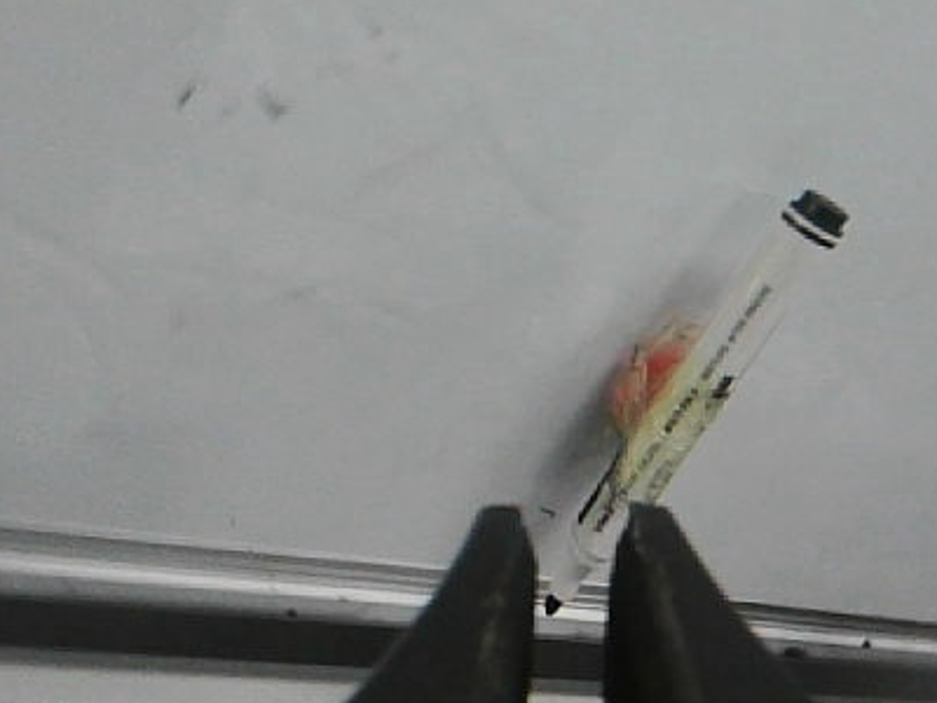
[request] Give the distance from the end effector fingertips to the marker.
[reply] The straight-line distance between the gripper tips and the marker is 17.7 cm.
